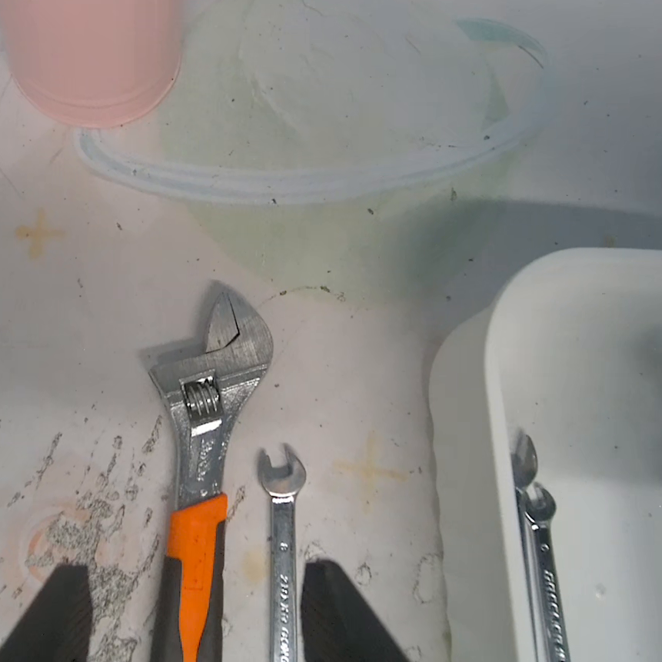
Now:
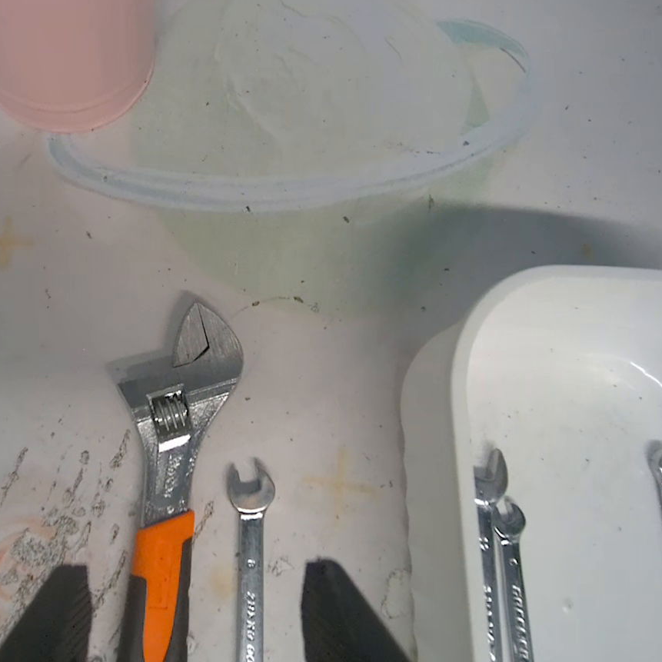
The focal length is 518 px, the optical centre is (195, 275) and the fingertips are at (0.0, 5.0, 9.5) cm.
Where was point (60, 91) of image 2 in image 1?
[92, 86]
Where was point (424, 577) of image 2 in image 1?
[457, 561]
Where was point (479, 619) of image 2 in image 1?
[520, 601]
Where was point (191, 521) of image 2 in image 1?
[224, 504]
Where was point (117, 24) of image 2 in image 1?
[150, 20]
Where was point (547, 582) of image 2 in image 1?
[578, 567]
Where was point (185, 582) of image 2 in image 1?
[219, 564]
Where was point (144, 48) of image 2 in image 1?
[172, 45]
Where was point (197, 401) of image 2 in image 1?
[228, 387]
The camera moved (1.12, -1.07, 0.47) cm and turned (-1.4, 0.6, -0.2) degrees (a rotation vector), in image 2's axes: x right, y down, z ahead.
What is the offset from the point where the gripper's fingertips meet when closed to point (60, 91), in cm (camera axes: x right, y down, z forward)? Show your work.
In image 1: (92, 86)
Lens distortion: small
Without the rotation = (92, 86) rotated by (1.4, -0.6, 0.2) degrees = (86, 71)
Disparity in x = 86 − 60 = 26 px
Pixels from centre = 86 − 195 = -109 px
Depth = (focal length × move right − pixels from centre × move ahead) ÷ disparity = (518 × 1.12 − (-109) × 0.47) ÷ 26 = (580.16 − (-51.23)) ÷ 26 = 631.39 ÷ 26 = 24.3 cm
Right of the camera ≈ -6.3 cm
Down from the camera ≈ -8.1 cm
From the fingertips = (right, down, depth) − fingertips = (-6.3, -8.1, 24.3) − (0.0, 5.0, 9.5) = (-6.3, -13.1, 14.8) cm
Is that point where the fingertips would close? no
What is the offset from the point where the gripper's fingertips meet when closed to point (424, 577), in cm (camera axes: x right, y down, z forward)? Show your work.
In image 1: (457, 561)
Lens distortion: small
Without the rotation = (457, 561) rotated by (1.4, -0.6, 0.2) degrees = (446, 544)
Disparity in y = 544 − 577 = -33 px
Pixels from centre = 544 − 275 = 269 px
Depth = (focal length × move down − pixels from centre × move ahead) ÷ disparity = (518 × (-1.07) − 269 × 0.47) ÷ (-33) = (-554.26 − 126.43) ÷ (-33) = -680.69 ÷ (-33) = 20.6 cm
Right of the camera ≈ 9.2 cm
Down from the camera ≈ 11.2 cm
From the fingertips = (right, down, depth) − fingertips = (9.2, 11.2, 20.6) − (0.0, 5.0, 9.5) = (9.2, 6.2, 11.1) cm
Is that point where the fingertips would close? no
